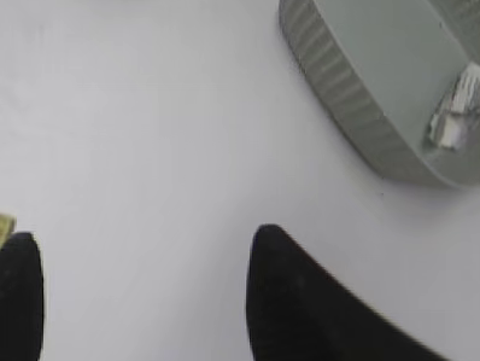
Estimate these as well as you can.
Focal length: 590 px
Figure out whether the waste paper seen at (466, 104) lies left or right of the hand. Right
What's the approach distance from the fingertips to the waste paper seen at (466, 104)? Around 12.6 inches
